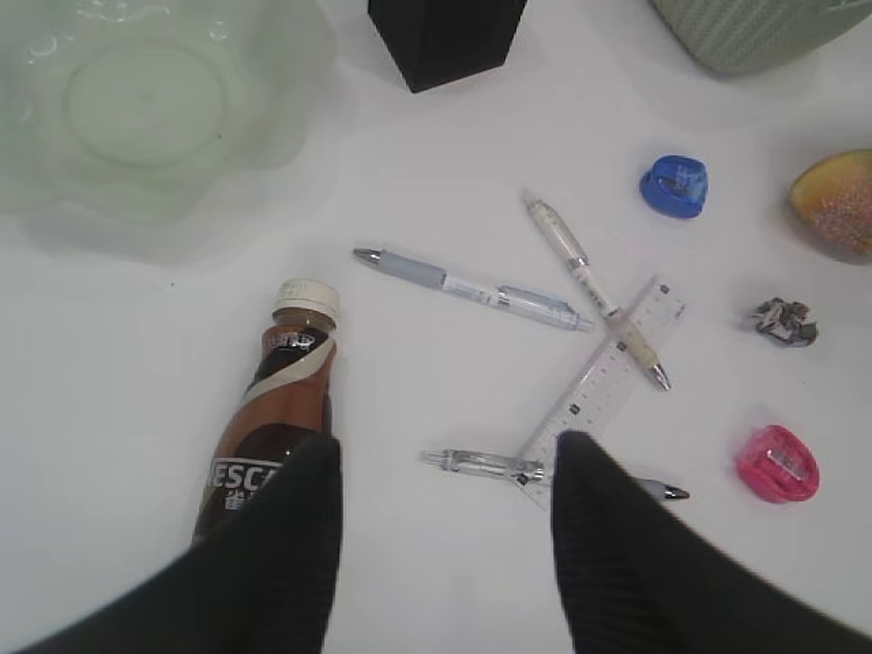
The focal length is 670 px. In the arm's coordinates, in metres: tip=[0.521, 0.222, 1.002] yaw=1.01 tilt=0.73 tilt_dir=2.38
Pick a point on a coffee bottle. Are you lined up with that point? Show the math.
Coffee bottle: at (286, 402)
Going straight down, the gripper lands at: (360, 524)
Gap right in the image ~ -0.040 m
Gap up in the image ~ 0.052 m
Image right, in the arm's axes = (cos(yaw), sin(yaw)) = (cos(1.01), sin(1.01)) = (0.532, 0.847)
Image up, in the arm's axes = (-sin(yaw), cos(yaw)) = (-0.847, 0.532)
Move = gap right * image right + gap up * image up = -0.040 * (0.532, 0.847) + 0.052 * (-0.847, 0.532) = (-0.065, -0.006) m
Goal = tip + move = (0.521, 0.222) + (-0.065, -0.006) = (0.456, 0.216) m
Distance to move = sqrt((-0.065)**2 + (-0.006)**2) = 0.065 m
Lined up (within 0.02 m)? 0.065 >= 0.02, so no
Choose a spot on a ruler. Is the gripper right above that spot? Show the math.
Ruler: at (609, 375)
Going straight down, the gripper lands at: (360, 524)
Gap right in the image ~ 0.139 m
Gap up in the image ~ 0.083 m
Image right, in the arm's axes = (cos(yaw), sin(yaw)) = (cos(1.01), sin(1.01)) = (0.532, 0.847)
Image up, in the arm's axes = (-sin(yaw), cos(yaw)) = (-0.847, 0.532)
Move = gap right * image right + gap up * image up = 0.139 * (0.532, 0.847) + 0.083 * (-0.847, 0.532) = (0.004, 0.162) m
Goal = tip + move = (0.521, 0.222) + (0.004, 0.162) = (0.525, 0.384) m
Distance to move = sqrt(0.004**2 + 0.162**2) = 0.162 m
Lined up (within 0.02 m)? 0.162 >= 0.02, so no
